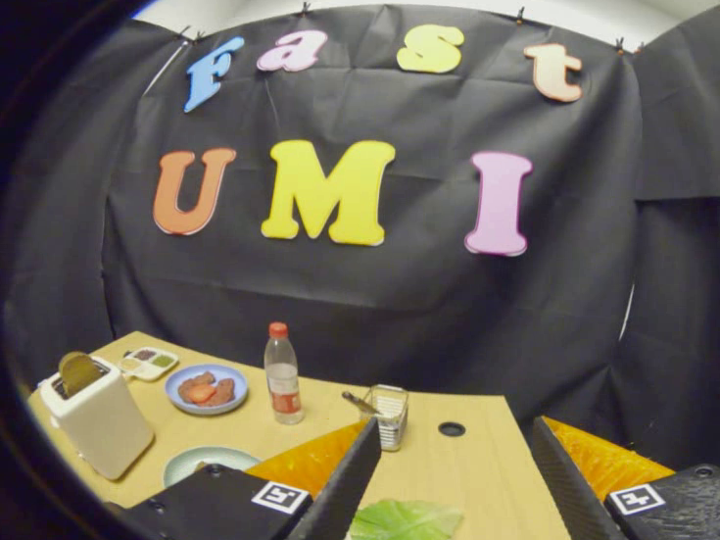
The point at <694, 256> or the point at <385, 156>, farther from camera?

The point at <385, 156>

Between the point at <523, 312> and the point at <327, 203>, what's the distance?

Approximately 630 millimetres

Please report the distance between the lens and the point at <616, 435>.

Approximately 523 millimetres

